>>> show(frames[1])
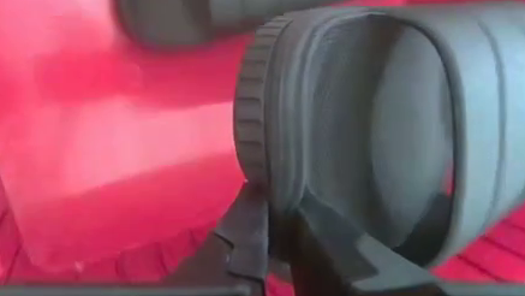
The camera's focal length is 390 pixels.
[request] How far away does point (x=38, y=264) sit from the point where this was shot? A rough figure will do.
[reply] 12 inches
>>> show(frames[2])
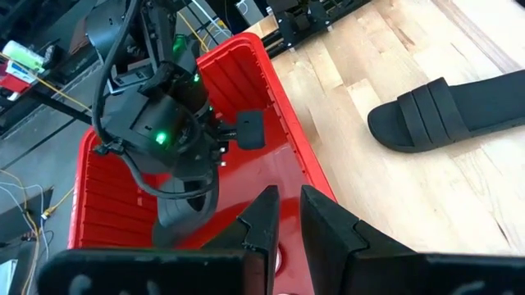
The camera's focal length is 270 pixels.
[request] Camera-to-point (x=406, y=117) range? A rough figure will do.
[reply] 18 inches
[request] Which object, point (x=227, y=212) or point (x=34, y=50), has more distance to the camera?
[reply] point (x=34, y=50)
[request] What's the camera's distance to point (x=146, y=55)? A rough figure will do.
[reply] 11 inches
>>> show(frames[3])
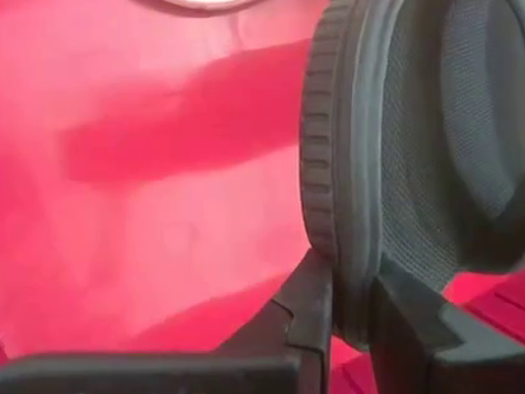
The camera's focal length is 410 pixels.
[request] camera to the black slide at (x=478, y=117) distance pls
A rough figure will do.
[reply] 5 inches
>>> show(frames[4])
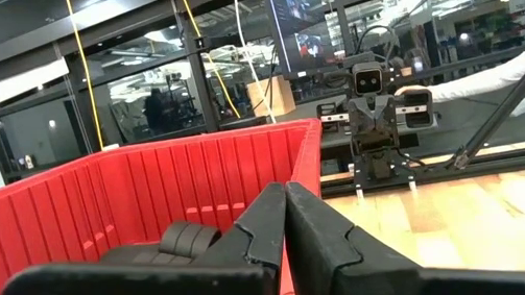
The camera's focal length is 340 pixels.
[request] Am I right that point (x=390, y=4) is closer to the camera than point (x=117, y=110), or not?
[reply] yes
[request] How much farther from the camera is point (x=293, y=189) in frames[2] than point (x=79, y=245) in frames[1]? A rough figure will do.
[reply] 9 inches
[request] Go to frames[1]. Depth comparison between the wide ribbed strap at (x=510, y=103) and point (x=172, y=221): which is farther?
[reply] point (x=172, y=221)
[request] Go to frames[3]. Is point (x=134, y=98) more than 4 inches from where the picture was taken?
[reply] yes
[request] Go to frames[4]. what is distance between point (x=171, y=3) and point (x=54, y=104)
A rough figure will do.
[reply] 95 inches
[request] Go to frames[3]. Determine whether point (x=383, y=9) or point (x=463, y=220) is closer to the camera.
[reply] point (x=383, y=9)
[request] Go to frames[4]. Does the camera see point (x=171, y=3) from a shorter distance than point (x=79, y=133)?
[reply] yes
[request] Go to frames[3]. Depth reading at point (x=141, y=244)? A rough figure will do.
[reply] 11 inches
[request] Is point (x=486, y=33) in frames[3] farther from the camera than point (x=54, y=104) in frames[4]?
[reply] no
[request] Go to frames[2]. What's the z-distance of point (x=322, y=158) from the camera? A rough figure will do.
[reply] 22 inches
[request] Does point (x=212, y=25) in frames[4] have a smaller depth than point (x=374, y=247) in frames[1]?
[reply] no
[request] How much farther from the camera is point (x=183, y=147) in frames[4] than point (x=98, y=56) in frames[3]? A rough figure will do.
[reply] 16 inches
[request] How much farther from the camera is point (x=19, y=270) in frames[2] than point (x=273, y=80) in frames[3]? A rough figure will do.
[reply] 86 inches
